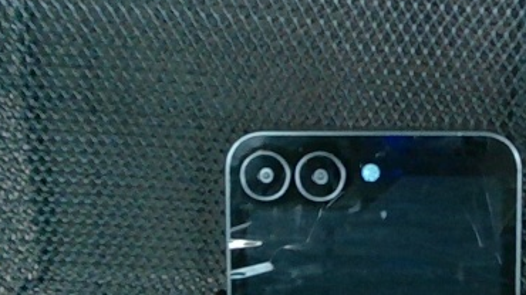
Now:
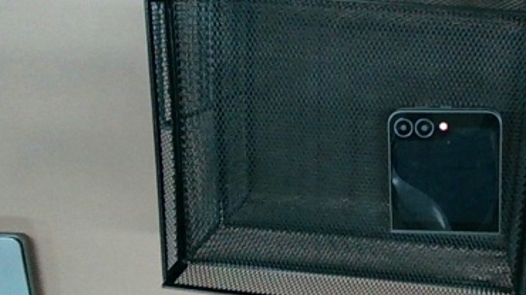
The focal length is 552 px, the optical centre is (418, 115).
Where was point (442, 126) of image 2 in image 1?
[368, 174]
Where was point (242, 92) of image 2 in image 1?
[14, 93]
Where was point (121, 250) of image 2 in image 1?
out of view
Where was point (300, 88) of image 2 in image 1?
[125, 85]
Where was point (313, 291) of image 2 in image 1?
out of view
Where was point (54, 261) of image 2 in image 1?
out of view
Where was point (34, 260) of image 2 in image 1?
out of view
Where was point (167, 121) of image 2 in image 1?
out of view
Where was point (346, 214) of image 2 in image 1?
out of view
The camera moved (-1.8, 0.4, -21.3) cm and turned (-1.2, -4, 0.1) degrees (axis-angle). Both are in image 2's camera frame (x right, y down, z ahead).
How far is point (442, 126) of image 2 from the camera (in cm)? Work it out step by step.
Match in image 1: (368, 174)
Lens distortion: small
Without the rotation = (368, 174) rotated by (1.2, 4, -0.1) degrees = (407, 162)
Parallax in y = 162 - 126 = 36 px
Pixels from centre = 162 - 115 = 47 px
Depth = (focal length * move down - pixels from centre * move ahead) / parallax = (552 * 0.4 - 47 * (-21.3)) / 36 = (220.8 - (-1001.1)) / 36 = 1221.9 / 36 = 33.9 cm
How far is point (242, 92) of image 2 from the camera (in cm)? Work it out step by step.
Match in image 1: (14, 93)
Lens distortion: too large to triangulate
Estimated depth ~ 48.5 cm
